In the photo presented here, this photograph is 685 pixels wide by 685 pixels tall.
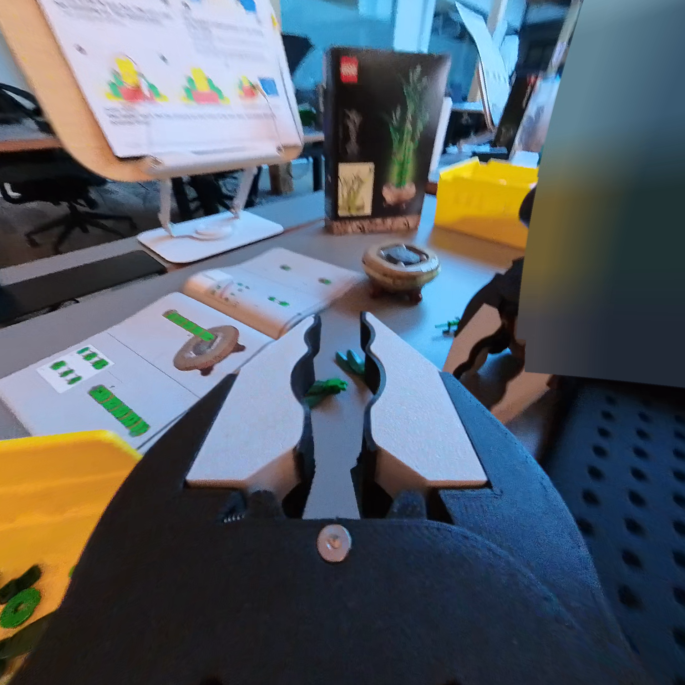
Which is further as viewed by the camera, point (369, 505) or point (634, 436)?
point (634, 436)

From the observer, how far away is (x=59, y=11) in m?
0.294

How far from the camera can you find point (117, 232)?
2.097 meters

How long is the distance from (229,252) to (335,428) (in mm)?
392

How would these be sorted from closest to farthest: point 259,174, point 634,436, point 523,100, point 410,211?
point 634,436 → point 410,211 → point 523,100 → point 259,174

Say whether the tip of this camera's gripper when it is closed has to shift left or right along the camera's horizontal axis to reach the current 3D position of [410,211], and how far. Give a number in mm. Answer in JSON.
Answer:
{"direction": "right", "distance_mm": 138}

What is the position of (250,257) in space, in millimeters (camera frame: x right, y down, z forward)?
(-154, -143, 481)

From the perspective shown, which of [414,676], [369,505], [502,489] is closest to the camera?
[414,676]

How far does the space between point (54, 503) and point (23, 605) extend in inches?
2.65

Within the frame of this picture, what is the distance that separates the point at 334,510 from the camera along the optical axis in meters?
0.196

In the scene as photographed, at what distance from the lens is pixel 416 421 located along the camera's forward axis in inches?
3.05

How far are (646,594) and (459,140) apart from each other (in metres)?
5.317

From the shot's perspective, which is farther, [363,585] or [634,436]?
[634,436]

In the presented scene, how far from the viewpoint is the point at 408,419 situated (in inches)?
3.08

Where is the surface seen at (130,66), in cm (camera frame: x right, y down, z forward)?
(-24.9, -32.4, 33.7)

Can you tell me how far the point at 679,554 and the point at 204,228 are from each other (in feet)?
2.224

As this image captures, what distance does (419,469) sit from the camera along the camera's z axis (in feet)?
0.216

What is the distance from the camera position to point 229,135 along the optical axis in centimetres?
42.0

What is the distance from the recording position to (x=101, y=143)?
1.091 feet

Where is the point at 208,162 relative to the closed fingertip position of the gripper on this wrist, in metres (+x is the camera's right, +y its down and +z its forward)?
(-0.184, -0.235, 0.245)

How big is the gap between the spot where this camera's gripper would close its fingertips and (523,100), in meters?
1.378

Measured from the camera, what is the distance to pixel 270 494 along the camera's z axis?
6.0 centimetres

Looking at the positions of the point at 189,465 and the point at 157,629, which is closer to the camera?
the point at 157,629

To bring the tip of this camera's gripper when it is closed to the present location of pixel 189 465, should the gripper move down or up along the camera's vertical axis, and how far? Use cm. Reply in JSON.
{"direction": "down", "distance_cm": 4.3}

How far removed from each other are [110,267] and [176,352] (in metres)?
0.259

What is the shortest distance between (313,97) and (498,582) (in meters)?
4.099

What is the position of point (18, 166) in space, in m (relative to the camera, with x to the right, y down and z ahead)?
(-1.275, -0.692, 1.132)
